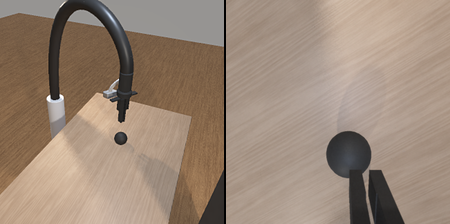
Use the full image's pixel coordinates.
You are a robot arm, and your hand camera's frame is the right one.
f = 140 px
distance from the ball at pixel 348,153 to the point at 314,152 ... 0.078 metres
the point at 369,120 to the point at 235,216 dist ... 0.273 metres
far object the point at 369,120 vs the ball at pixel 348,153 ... the point at 369,120
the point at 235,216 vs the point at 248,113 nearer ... the point at 248,113
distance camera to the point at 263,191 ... 0.227 metres
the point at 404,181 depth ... 0.209 metres
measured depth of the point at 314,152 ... 0.209 metres
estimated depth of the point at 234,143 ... 0.214 metres
